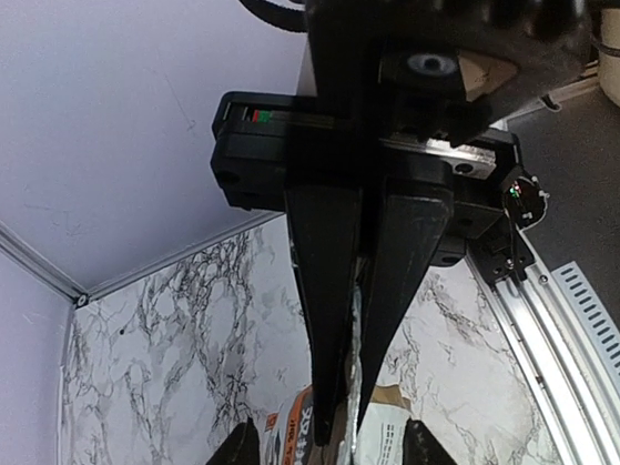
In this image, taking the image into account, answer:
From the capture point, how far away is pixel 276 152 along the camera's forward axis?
0.10 meters

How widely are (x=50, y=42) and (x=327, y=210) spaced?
1.686ft

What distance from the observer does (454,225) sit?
13.5 cm

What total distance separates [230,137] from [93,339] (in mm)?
651

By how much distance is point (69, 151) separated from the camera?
50.0 cm

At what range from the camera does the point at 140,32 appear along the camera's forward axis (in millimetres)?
408

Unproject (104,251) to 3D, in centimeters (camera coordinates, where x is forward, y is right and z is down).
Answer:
(66.2, -40.4, 3.4)

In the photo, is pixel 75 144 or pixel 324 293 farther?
pixel 75 144

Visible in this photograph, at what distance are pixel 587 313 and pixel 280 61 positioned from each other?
507 mm

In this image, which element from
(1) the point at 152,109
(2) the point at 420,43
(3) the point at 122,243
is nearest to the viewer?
(2) the point at 420,43

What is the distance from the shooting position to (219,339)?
49.8cm

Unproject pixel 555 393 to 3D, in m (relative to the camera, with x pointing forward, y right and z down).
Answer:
(0.306, 0.254, 0.166)

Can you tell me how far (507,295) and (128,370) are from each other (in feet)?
1.82

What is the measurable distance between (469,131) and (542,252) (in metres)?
0.42

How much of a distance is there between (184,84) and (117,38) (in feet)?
0.39

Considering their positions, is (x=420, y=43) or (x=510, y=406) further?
(x=510, y=406)

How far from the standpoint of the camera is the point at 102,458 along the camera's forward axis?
438 mm

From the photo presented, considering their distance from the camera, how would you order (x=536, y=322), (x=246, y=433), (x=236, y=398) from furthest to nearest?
1. (x=236, y=398)
2. (x=536, y=322)
3. (x=246, y=433)

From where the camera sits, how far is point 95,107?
46.3cm

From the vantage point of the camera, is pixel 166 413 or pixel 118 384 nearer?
pixel 166 413

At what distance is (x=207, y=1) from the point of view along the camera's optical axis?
1.319 feet

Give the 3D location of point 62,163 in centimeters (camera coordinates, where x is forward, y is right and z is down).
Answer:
(51.1, -40.1, -11.3)

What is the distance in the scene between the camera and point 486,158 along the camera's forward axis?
10.8cm
